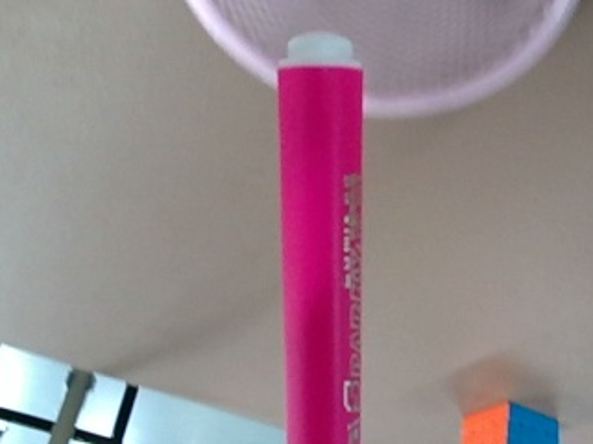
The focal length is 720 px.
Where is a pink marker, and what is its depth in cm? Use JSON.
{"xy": [318, 73], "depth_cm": 11.4}
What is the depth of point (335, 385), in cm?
13.1
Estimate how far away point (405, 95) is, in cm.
18.1
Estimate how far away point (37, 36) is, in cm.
30.3
